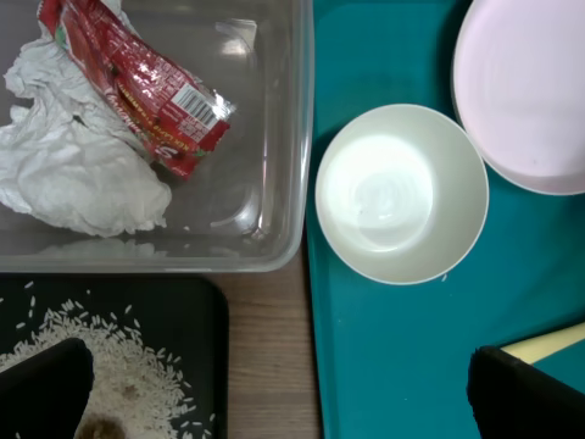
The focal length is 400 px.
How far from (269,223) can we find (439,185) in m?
0.132

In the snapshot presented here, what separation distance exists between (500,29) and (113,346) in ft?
1.255

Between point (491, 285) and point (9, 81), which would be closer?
point (9, 81)

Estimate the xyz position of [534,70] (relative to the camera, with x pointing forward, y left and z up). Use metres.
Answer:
(0.330, -0.200, 0.123)

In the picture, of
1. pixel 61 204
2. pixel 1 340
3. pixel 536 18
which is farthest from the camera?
pixel 536 18

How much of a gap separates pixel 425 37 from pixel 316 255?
194 mm

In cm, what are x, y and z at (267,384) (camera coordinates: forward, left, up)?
(30.0, 1.9, -12.6)

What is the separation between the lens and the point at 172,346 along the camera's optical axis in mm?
286

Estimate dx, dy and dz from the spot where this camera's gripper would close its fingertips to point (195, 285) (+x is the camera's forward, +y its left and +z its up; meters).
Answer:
(0.195, 0.068, -0.015)

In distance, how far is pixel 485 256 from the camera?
325mm

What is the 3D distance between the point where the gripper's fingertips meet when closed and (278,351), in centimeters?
21.7

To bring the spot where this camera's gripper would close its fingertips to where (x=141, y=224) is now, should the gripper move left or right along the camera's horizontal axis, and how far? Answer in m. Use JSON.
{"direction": "left", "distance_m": 0.096}

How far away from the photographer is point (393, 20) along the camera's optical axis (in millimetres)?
313

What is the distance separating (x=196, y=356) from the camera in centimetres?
28.9

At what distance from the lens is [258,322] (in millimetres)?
299

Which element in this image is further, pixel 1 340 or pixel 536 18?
pixel 536 18

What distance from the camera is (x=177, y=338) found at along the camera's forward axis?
0.940ft

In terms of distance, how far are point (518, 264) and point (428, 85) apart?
0.537 ft

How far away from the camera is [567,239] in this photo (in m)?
0.337

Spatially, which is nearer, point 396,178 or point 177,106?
point 177,106

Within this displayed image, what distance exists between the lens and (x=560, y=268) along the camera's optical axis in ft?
1.103

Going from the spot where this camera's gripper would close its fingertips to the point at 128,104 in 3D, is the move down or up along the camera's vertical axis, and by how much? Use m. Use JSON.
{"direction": "up", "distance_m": 0.107}

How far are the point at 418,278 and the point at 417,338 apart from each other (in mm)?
73

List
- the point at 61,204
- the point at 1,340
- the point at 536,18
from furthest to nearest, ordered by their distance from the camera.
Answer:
the point at 536,18
the point at 1,340
the point at 61,204

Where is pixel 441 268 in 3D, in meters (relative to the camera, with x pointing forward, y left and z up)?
(0.272, -0.102, -0.034)

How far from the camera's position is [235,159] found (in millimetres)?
292

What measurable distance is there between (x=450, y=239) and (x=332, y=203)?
89 mm
